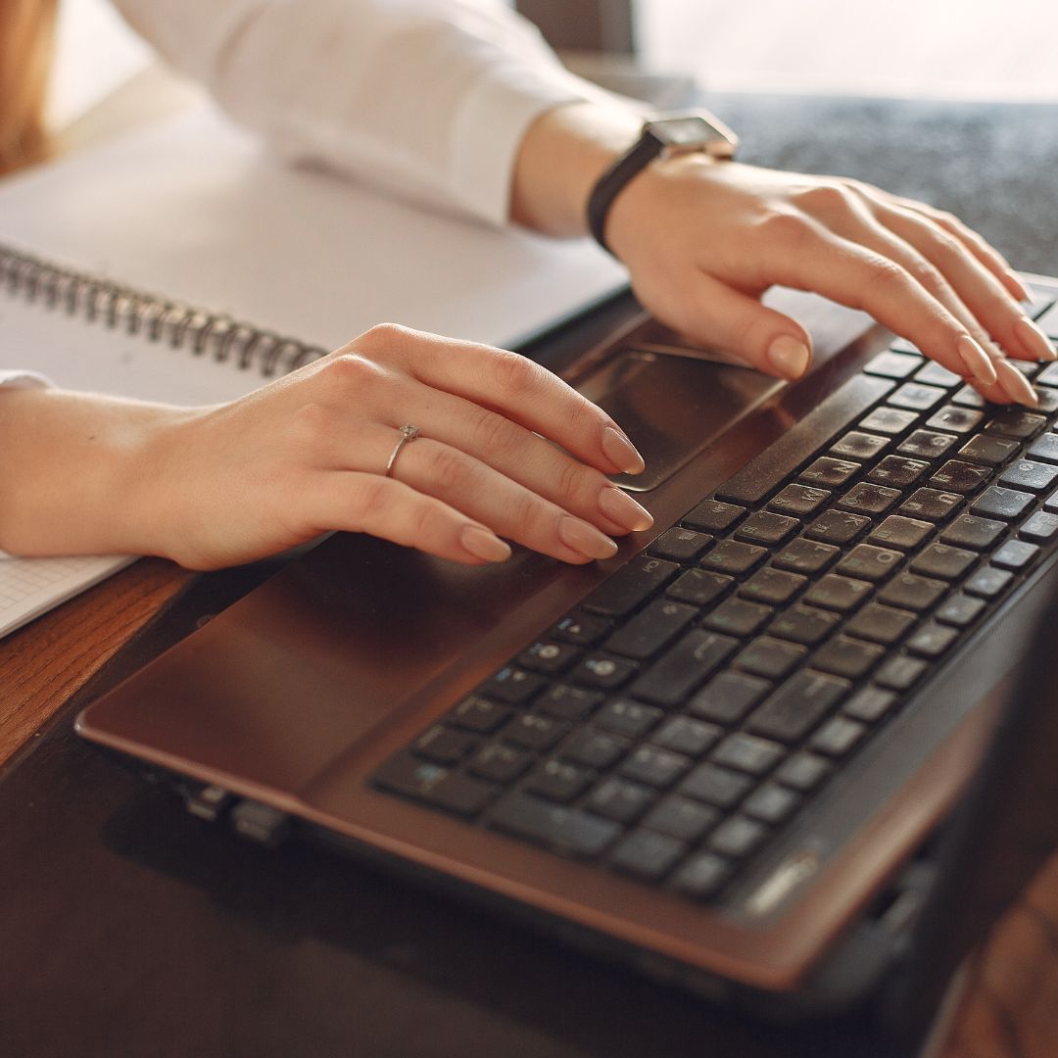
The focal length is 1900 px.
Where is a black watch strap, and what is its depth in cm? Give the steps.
Position in the image: (618, 184)
Edges: (590, 229), (649, 135)
Apparent span = sqrt((649 - 590)^2 + (229 - 135)^2) = 111 px
Real span ≈ 4.3 cm
Distance = focal length * real span / apparent span = 1900 * 4.3 / 111 = 73.6 cm
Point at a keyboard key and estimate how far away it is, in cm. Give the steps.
Position in the image: (553, 824)
Edges: (493, 809), (615, 839)
Apparent span = sqrt((615 - 493)^2 + (839 - 809)^2) = 126 px
Real span ≈ 3.1 cm
Distance = focal length * real span / apparent span = 1900 * 3.1 / 126 = 46.7 cm
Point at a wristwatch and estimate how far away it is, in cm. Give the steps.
Position in the image: (653, 147)
Edges: (589, 206), (716, 118)
Apparent span = sqrt((716 - 589)^2 + (206 - 118)^2) = 155 px
Real span ≈ 6.0 cm
Distance = focal length * real span / apparent span = 1900 * 6.0 / 155 = 73.5 cm
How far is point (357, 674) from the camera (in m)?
0.53
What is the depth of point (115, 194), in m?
0.85
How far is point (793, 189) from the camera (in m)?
0.69
